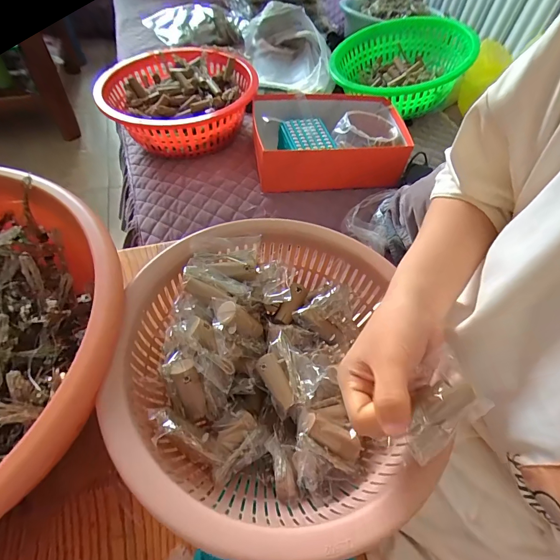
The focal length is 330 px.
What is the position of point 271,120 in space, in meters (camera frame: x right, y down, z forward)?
(-0.018, -0.321, 0.669)

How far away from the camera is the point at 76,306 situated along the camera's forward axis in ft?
1.101

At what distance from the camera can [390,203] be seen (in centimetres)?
60.5

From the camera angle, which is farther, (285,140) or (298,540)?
(285,140)

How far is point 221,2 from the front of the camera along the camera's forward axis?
1.177 m

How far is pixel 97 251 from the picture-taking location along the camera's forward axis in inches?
11.42

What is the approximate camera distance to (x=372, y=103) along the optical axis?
2.474 feet

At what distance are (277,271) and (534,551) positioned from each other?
319 millimetres

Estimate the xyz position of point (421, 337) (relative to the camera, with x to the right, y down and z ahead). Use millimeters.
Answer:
(98, 40, 231)

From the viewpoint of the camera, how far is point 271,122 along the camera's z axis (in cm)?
67.6

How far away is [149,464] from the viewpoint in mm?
221

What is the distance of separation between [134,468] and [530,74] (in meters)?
0.364

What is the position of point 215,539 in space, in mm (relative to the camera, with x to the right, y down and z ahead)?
(-38, 153, 196)

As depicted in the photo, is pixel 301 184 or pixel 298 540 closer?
pixel 298 540

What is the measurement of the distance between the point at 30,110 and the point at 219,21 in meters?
0.813

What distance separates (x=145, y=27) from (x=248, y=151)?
697mm

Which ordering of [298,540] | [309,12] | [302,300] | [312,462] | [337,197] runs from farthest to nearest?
[309,12] → [337,197] → [302,300] → [312,462] → [298,540]

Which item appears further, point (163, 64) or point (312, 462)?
point (163, 64)

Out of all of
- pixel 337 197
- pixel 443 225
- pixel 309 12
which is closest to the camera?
pixel 443 225

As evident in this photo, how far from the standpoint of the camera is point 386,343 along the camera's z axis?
220mm

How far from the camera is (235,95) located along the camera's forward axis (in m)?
0.734

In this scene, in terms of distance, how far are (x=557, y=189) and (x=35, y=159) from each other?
187.7cm

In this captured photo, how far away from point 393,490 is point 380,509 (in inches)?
0.65
